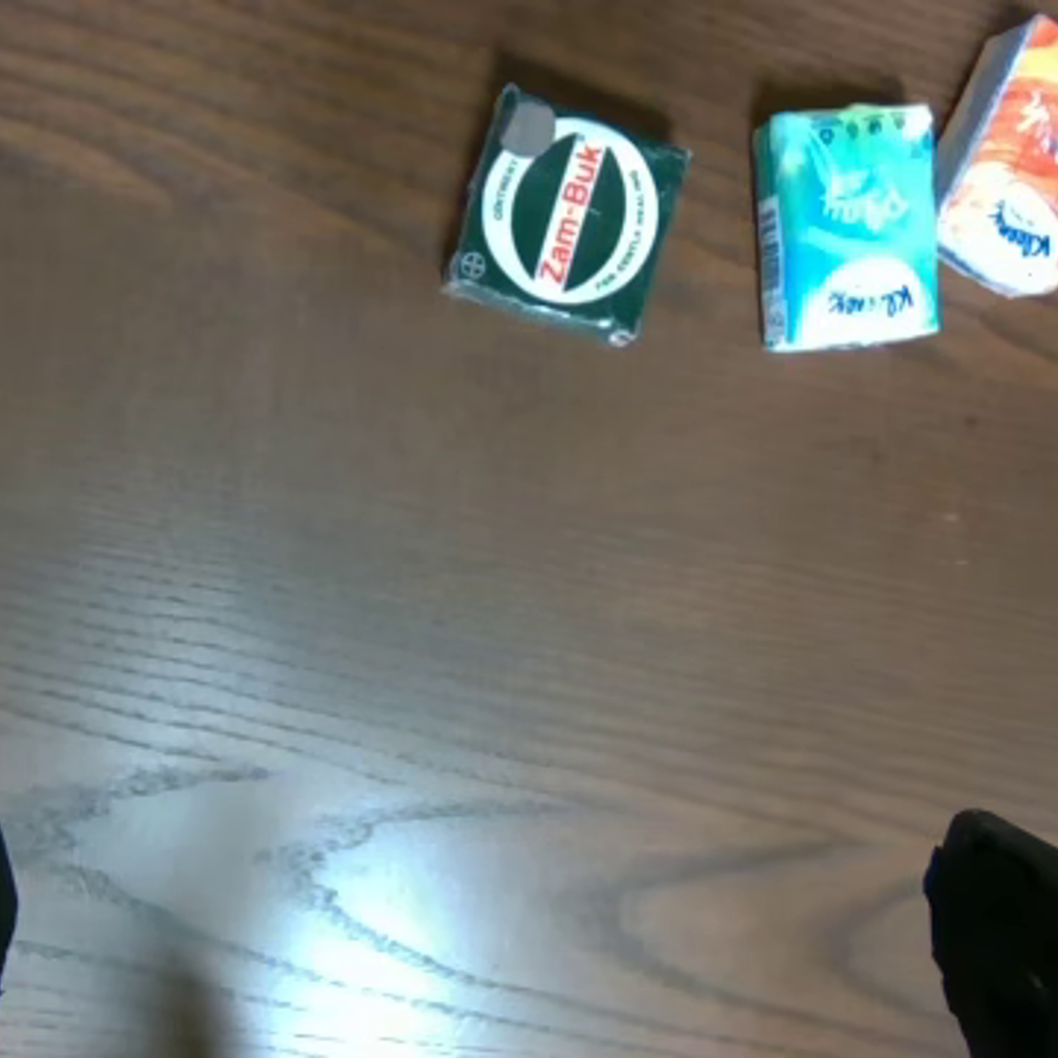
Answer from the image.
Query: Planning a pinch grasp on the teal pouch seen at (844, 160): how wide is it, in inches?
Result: 2.1in
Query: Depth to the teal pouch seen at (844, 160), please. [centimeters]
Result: 29.8cm
